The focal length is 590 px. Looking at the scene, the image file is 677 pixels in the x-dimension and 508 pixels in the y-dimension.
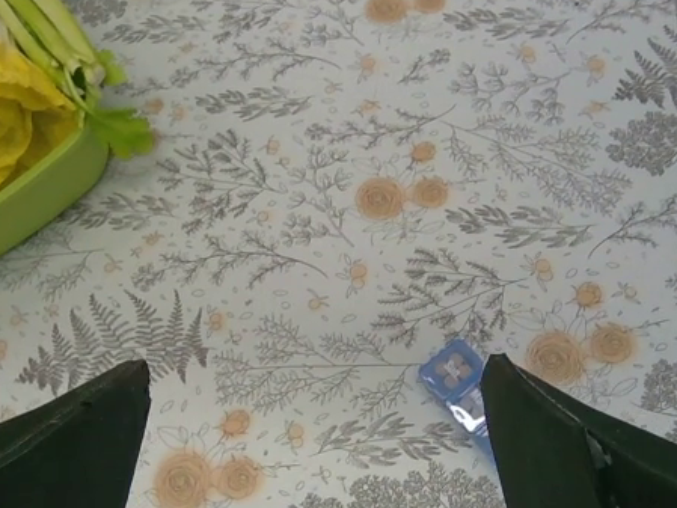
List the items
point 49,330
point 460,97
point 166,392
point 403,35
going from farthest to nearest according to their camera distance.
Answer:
point 403,35 → point 460,97 → point 49,330 → point 166,392

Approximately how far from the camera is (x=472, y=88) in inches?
20.55

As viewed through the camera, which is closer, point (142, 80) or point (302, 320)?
point (302, 320)

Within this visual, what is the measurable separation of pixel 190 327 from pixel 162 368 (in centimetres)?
3.8

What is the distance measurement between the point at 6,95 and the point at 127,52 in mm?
193

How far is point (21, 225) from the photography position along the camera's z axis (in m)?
0.47

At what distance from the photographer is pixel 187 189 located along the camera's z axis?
51.0cm

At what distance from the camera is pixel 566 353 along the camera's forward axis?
0.42 meters

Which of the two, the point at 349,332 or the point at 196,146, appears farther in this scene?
the point at 196,146

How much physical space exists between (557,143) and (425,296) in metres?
0.17

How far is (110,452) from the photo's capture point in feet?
0.38

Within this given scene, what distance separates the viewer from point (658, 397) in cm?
40.1

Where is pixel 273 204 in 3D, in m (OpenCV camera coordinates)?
(-0.054, -0.041, 0.495)

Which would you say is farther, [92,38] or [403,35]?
[92,38]

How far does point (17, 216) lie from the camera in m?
0.46

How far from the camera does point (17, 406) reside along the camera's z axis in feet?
1.46

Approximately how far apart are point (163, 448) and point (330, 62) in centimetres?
36.1

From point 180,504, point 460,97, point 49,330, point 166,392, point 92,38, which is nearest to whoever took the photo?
point 180,504

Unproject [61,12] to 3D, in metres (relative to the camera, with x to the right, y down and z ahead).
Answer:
(-0.217, -0.188, 0.468)

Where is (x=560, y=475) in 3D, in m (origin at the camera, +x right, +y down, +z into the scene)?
(0.038, 0.038, 0.100)

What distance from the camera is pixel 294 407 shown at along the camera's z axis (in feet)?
1.39

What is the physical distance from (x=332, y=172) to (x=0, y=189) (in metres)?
0.27

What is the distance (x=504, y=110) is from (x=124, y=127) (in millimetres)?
310
